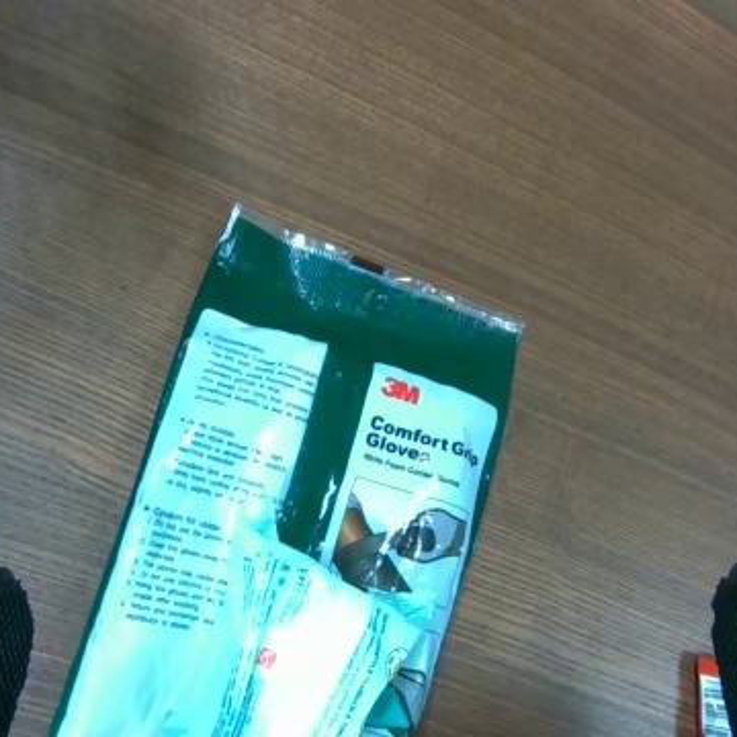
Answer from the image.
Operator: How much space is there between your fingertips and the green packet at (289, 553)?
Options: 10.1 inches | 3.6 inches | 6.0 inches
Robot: 6.0 inches
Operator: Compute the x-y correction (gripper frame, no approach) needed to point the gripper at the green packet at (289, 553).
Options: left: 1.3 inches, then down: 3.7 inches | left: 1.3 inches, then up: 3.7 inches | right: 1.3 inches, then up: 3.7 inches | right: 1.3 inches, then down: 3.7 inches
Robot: left: 1.3 inches, then down: 3.7 inches
